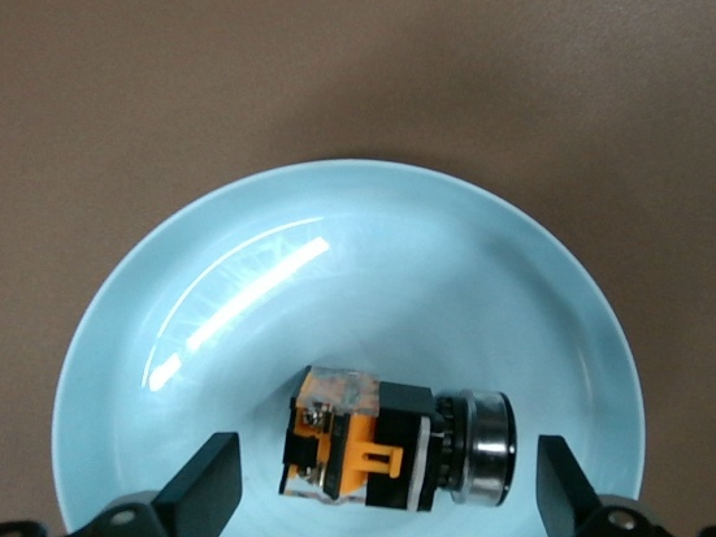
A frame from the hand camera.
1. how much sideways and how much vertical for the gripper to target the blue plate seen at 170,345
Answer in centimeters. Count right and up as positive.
-7.0, +3.9
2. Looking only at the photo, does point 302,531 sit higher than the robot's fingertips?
no
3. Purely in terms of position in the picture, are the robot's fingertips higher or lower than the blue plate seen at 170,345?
lower
